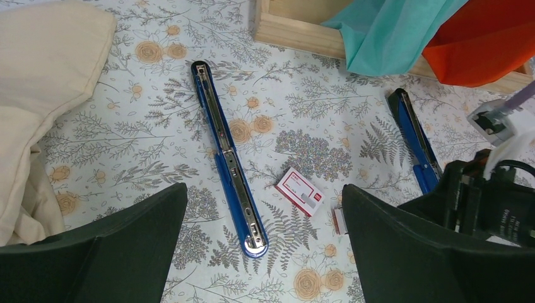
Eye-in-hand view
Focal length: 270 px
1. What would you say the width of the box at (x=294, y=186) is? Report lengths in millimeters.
approximately 40 millimetres
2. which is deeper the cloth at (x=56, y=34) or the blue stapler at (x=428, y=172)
the blue stapler
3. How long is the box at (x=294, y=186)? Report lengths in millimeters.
approximately 68 millimetres
